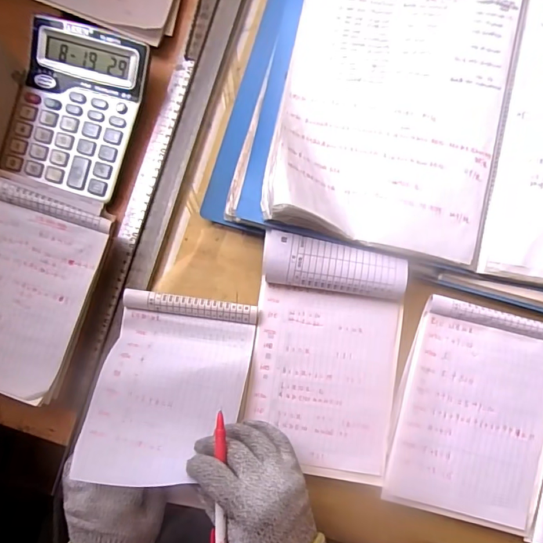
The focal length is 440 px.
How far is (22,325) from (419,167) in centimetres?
41.7

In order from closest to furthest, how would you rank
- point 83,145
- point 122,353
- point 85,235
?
point 122,353 → point 85,235 → point 83,145

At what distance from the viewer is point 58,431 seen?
0.427m

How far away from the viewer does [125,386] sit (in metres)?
0.386

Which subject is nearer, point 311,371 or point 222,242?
point 311,371

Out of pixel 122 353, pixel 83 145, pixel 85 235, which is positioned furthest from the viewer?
pixel 83 145

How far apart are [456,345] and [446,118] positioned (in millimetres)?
221

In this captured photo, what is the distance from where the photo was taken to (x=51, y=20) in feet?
1.675

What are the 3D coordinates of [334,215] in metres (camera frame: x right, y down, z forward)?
(0.059, -0.049, 0.432)

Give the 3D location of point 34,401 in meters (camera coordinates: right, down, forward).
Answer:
(-0.225, 0.124, 0.393)

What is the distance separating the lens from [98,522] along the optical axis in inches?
13.43

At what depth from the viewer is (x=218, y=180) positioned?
0.483 m

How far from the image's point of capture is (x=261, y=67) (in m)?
0.509

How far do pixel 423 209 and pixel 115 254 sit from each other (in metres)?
0.320

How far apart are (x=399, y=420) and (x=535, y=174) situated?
27.3 cm

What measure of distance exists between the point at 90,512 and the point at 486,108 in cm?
52.8

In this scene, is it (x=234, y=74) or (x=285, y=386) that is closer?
(x=285, y=386)

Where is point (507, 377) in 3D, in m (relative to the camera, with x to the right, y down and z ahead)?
(0.227, 0.104, 0.418)

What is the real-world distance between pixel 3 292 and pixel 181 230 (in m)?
0.188

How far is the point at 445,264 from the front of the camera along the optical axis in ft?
1.444

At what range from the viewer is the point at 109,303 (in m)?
0.463

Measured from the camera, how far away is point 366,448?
0.406 m

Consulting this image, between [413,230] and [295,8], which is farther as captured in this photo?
[295,8]
